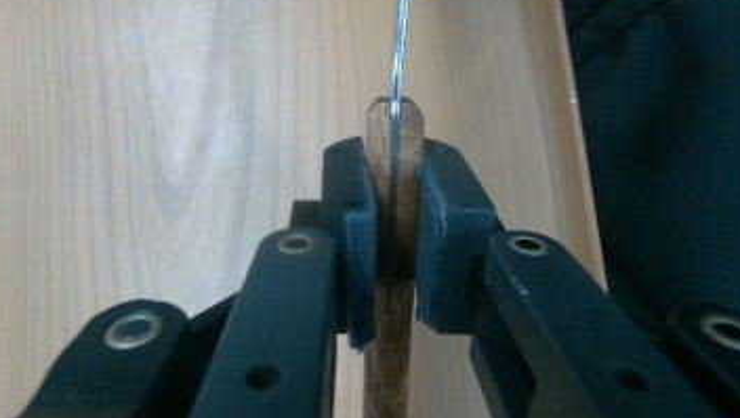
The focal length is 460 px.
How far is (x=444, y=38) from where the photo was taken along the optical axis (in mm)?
172

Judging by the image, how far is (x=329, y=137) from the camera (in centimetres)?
16.6

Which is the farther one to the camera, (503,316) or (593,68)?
(593,68)

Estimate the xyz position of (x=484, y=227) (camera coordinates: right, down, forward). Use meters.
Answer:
(0.021, 0.003, 0.083)

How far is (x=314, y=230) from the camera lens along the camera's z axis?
83 millimetres

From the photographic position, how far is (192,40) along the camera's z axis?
170mm

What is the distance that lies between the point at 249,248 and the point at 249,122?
1.81 inches

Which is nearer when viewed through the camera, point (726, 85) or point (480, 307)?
point (480, 307)

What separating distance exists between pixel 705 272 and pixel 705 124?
0.166 feet

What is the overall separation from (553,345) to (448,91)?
0.415 feet

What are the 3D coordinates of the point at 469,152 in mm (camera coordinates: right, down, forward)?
(36, -20, 166)

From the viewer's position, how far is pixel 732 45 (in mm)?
157

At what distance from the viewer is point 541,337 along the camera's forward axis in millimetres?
61

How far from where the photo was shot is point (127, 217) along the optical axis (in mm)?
160

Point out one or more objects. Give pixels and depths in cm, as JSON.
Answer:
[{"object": "wooden tray", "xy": [118, 127], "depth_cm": 16.5}, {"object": "wooden handle", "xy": [392, 368], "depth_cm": 10.3}]

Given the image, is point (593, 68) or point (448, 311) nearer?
point (448, 311)

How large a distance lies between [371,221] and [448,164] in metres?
0.03

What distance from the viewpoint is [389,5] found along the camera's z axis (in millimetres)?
174
